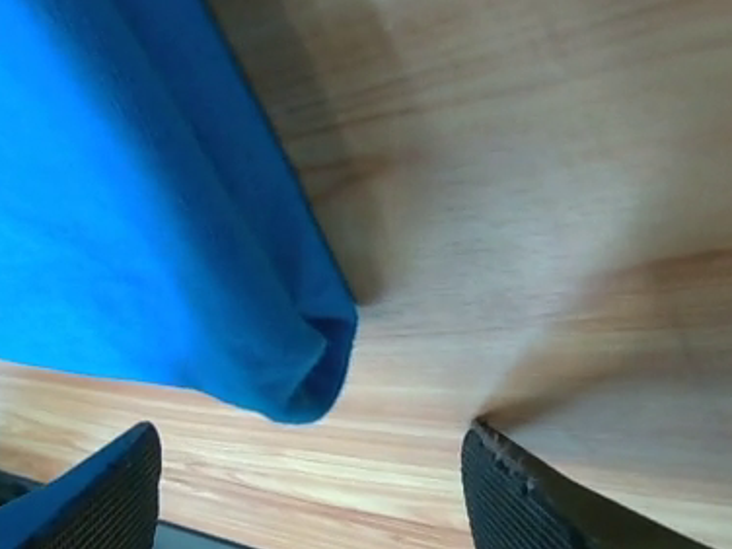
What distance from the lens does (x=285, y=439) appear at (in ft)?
0.651

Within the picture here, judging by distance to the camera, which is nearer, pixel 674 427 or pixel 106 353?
pixel 674 427

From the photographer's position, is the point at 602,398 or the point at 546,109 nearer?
the point at 546,109

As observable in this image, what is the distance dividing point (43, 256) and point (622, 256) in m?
0.095

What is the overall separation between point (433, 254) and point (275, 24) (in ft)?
0.129

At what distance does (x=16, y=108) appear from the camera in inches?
3.84

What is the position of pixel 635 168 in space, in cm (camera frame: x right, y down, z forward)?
(2.9, -1.1, 8.5)

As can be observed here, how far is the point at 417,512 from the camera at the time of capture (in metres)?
0.199

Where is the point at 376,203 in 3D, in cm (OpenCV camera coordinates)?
(0.1, -1.0, 10.8)

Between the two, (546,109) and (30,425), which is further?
(30,425)

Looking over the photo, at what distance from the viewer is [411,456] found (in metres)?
0.171

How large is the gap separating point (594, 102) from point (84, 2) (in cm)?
5.3

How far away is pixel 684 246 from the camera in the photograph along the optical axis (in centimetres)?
9.0

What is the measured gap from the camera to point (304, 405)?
117 millimetres

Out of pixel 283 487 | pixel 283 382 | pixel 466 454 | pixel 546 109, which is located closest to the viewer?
pixel 546 109

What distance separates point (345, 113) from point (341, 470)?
125 mm

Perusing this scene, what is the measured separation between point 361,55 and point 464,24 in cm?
1.4

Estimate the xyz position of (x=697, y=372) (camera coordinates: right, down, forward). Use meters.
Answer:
(0.046, 0.014, 0.106)

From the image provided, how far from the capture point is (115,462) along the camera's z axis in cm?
11.0

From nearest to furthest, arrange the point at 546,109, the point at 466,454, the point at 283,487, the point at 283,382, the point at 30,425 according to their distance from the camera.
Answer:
the point at 546,109
the point at 283,382
the point at 466,454
the point at 283,487
the point at 30,425

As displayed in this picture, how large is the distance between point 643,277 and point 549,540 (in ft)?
0.114

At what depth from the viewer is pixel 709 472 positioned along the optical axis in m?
0.124

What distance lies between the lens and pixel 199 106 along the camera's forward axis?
9.1 cm
